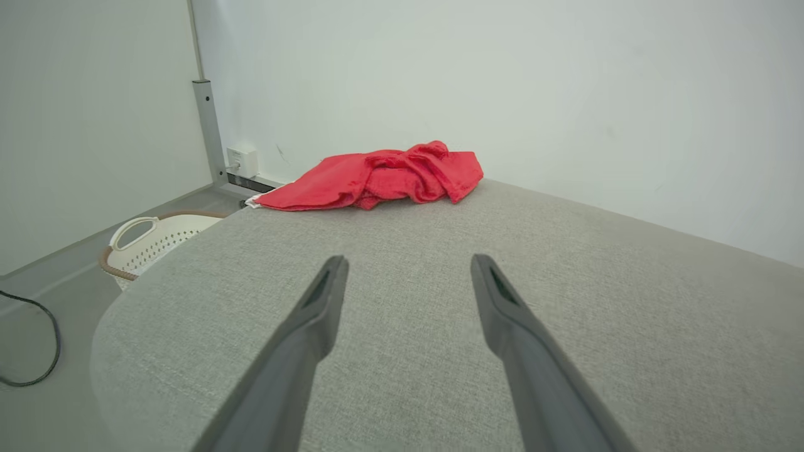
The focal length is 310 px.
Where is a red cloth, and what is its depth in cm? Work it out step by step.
Location: (423, 173)
Endpoints: (366, 154), (370, 208)
Apparent size = sqrt((370 - 366)**2 + (208 - 154)**2) = 54 px
Actual size ~ 6.2 cm
Distance from the camera = focal length * actual size / apparent size = 310 * 6.2 / 54 = 35.6 cm
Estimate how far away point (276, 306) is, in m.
0.23
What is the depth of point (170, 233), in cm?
72.4
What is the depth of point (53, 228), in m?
0.63
